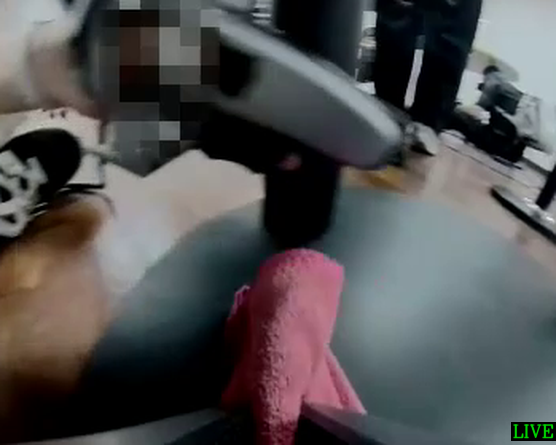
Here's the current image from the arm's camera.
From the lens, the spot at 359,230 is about 10.0 inches away.
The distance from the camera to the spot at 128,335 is 5.0 inches.
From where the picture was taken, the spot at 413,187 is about 16.7 inches away.
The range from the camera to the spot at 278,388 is 3.0 inches.
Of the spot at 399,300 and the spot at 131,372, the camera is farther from the spot at 399,300.
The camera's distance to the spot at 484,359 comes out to 5.0 inches.
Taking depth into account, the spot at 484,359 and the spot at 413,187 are 13.9 inches apart.
